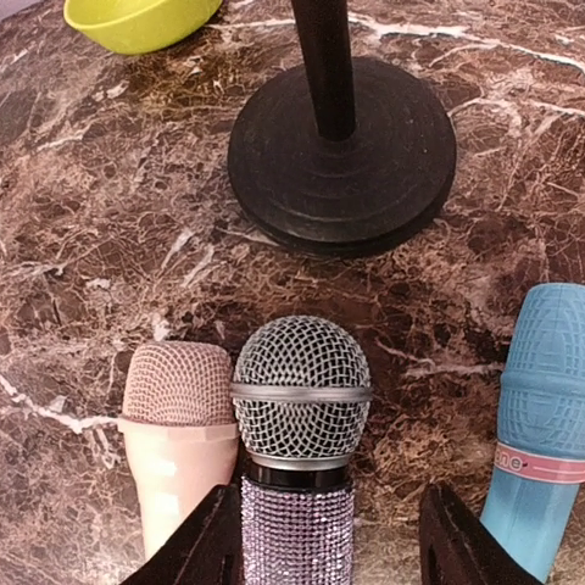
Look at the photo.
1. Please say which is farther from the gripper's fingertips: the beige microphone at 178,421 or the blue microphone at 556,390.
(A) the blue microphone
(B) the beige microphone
A
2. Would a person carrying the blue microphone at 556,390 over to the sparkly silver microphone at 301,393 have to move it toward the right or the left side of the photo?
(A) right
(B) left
B
